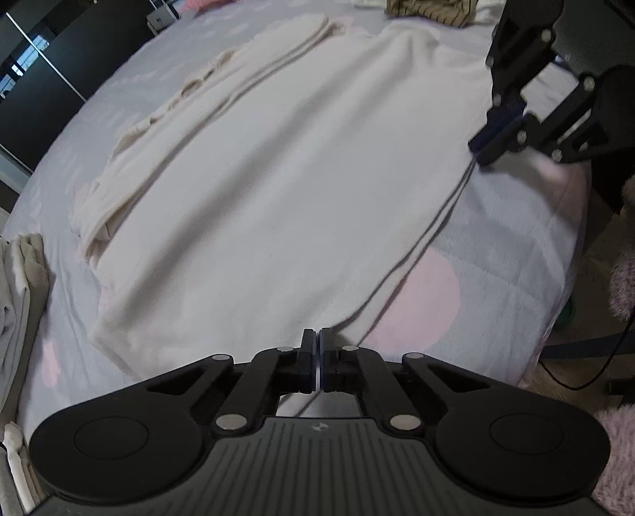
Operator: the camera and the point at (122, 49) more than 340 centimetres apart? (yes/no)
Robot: no
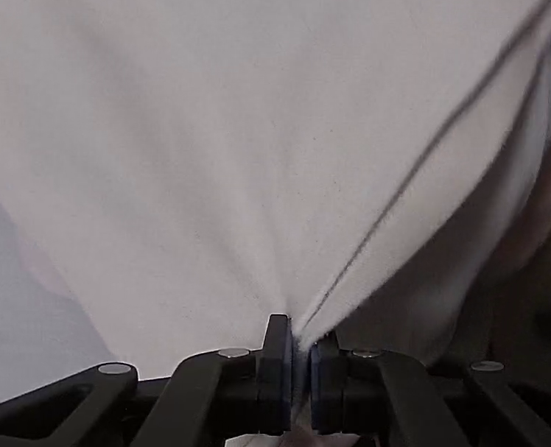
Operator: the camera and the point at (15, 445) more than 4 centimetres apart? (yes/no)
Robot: yes
